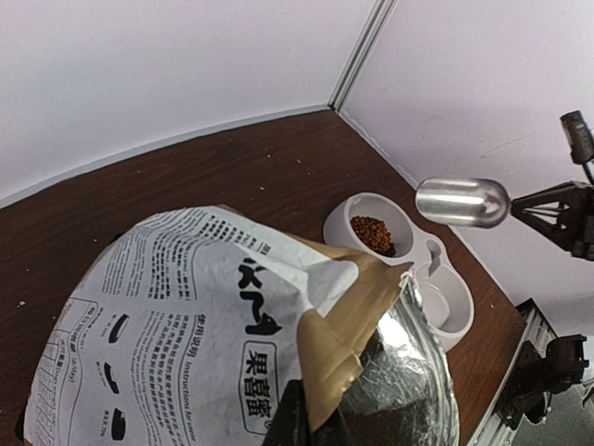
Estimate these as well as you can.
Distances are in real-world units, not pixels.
How far is the point at (372, 44) to the point at (471, 104)? Reply in plain English. Answer: Straight-line distance, the point at (372, 44) to the point at (471, 104): 0.282 m.
If I'm looking through this camera, how far away is the point at (372, 44)? Answer in a sentence. Answer: From the look of it, the point at (372, 44) is 0.652 m from the camera.
The point at (467, 271) is how far from the point at (330, 155)? Answer in a sentence. Answer: Measured point to point, the point at (330, 155) and the point at (467, 271) are 0.375 m apart.
Find the distance between the point at (93, 19) and the camera. Tell me briefly. Answer: The point at (93, 19) is at a depth of 0.275 m.
